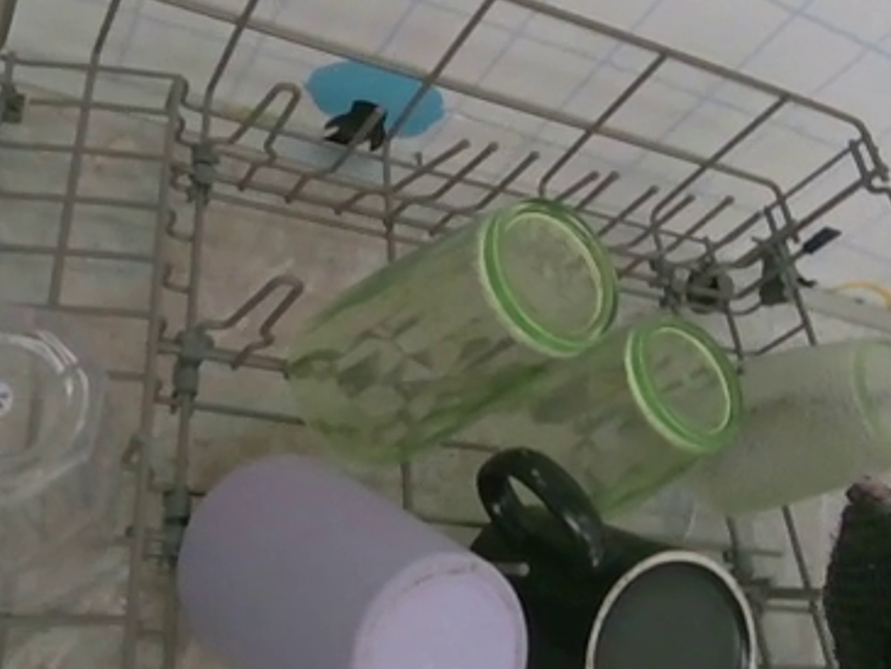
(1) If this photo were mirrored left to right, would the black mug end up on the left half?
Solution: Yes.
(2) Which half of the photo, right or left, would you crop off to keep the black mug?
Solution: Left.
